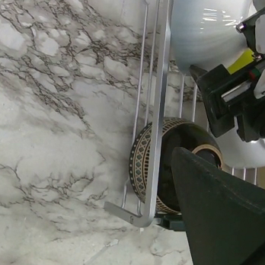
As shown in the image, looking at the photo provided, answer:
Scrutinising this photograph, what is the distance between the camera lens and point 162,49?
0.308 m

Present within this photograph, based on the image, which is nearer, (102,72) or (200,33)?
(200,33)

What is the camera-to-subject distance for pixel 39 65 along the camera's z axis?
33.5 cm

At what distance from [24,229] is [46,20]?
0.244 meters

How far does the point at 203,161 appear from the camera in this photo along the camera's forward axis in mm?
127

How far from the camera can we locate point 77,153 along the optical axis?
360 millimetres

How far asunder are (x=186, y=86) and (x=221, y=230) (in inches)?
14.23

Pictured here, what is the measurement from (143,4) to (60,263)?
1.145 ft

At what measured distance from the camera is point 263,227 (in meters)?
0.074

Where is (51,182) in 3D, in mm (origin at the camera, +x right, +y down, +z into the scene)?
(-95, 58, 345)

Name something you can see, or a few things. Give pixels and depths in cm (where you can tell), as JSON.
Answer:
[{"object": "rack", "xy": [158, 67], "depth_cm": 31.1}, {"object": "dark brown bowl", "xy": [186, 144]}]

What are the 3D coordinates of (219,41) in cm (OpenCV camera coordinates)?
(8.6, -9.1, 30.4)

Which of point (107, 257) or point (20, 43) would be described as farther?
point (107, 257)

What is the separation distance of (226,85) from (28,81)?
218 millimetres

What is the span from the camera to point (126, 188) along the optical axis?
1.293ft

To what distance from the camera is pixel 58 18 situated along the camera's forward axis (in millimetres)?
346

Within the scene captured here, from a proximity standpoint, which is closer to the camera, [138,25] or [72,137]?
[72,137]

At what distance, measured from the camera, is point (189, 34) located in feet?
0.991
